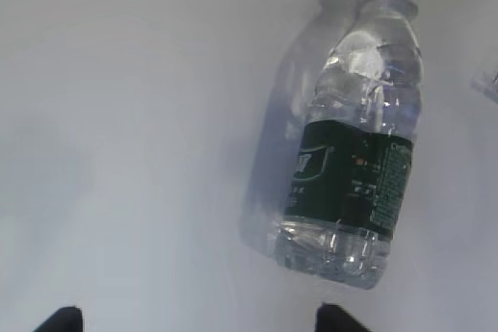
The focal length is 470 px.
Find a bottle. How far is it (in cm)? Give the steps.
Location: (351, 173)
Edge pixels: (305, 124), (411, 150)
Apparent size = sqrt((411 - 305)^2 + (150 - 124)^2) = 109 px
True size ≈ 5.6 cm
Depth = focal length * true size / apparent size = 470 * 5.6 / 109 = 24.1 cm
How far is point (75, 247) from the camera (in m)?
0.296
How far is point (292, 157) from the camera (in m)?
0.301
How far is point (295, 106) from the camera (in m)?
0.302
